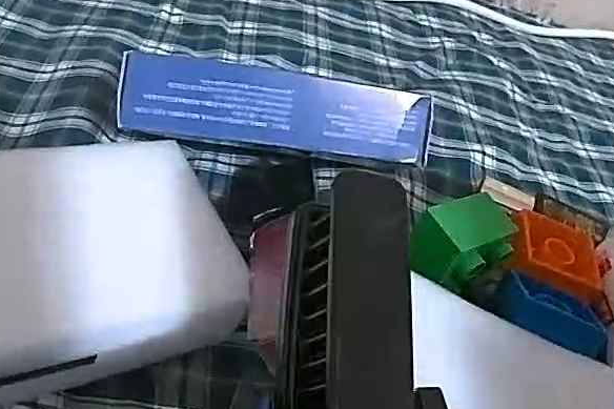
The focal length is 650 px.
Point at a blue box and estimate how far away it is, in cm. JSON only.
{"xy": [170, 96], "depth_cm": 18.9}
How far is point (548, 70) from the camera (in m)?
0.402
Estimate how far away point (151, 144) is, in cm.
19.0
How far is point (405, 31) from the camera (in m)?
0.373
